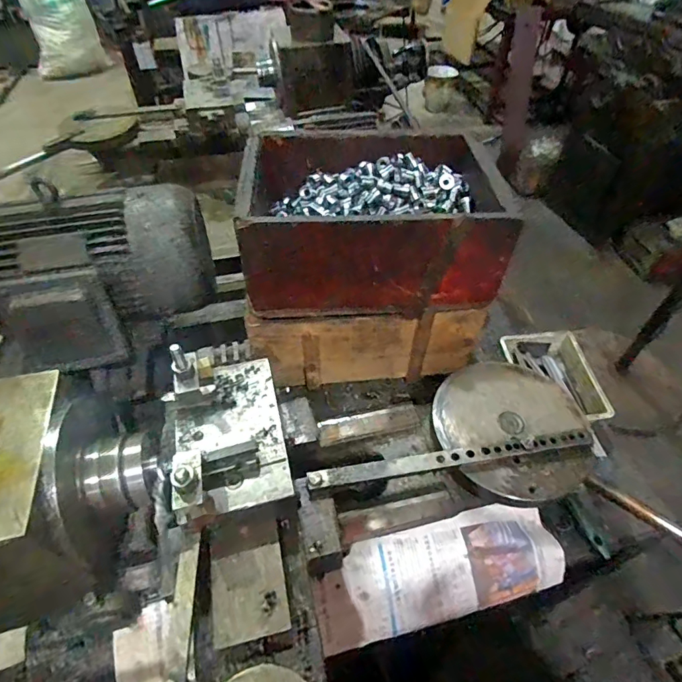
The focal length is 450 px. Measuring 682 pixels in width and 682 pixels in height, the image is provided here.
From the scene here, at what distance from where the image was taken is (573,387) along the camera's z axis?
2.504 ft

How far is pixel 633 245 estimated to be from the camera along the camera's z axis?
2203mm

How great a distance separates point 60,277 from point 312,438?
1.258 ft

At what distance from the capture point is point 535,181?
2.535 m

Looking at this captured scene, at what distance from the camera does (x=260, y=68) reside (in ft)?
3.766

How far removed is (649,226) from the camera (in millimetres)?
2120

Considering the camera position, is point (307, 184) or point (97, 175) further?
point (97, 175)

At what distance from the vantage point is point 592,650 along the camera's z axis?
3.619ft

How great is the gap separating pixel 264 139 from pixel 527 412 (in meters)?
0.550

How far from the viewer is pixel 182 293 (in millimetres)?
659

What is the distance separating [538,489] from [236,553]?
1.096 feet

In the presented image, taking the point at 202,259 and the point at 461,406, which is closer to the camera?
the point at 461,406

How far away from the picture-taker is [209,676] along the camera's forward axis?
0.389 m

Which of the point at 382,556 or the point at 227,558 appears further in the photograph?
the point at 382,556

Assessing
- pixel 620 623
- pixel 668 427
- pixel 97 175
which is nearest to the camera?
pixel 620 623

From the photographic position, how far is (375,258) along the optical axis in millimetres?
586

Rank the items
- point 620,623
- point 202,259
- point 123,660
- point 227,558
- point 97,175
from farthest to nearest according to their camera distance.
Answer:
point 97,175
point 620,623
point 202,259
point 123,660
point 227,558

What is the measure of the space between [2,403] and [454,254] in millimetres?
510

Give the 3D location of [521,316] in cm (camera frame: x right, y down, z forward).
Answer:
(36.3, -4.9, 90.8)

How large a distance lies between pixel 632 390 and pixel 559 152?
145.3 cm

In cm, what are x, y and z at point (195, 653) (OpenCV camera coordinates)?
(-13.1, 28.0, 40.5)

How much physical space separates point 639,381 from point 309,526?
1.686 m

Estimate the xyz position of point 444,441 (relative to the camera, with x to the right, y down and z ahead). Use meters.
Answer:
(0.126, 0.122, 0.548)
